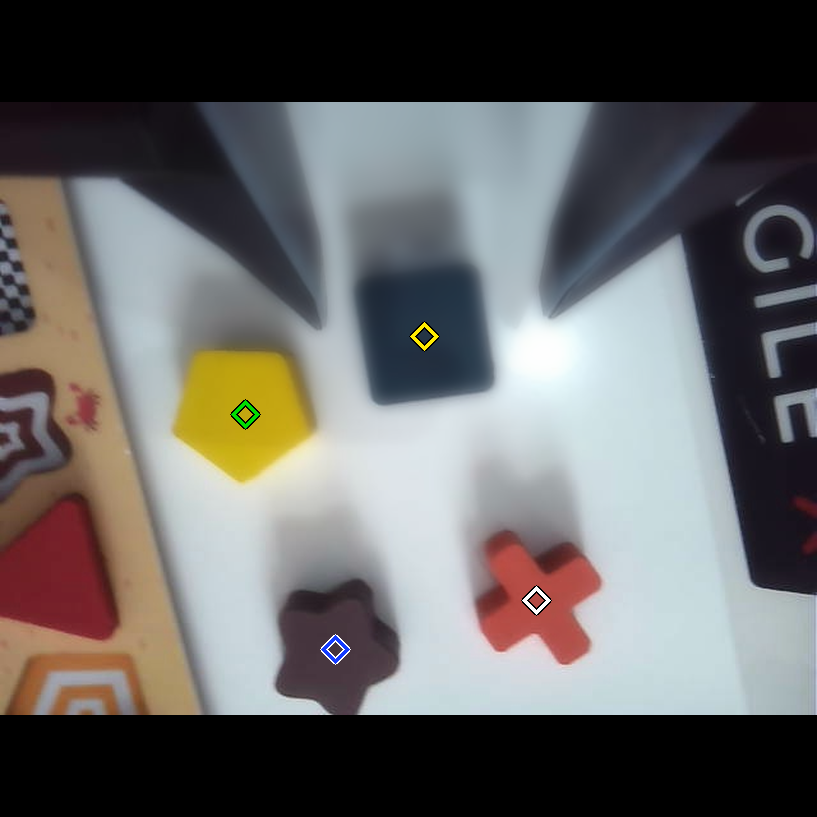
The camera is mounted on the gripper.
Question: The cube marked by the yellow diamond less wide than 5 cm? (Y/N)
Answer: Y

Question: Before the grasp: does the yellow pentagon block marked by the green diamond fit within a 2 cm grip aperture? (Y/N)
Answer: N

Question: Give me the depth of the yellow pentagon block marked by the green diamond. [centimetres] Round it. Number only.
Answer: 15

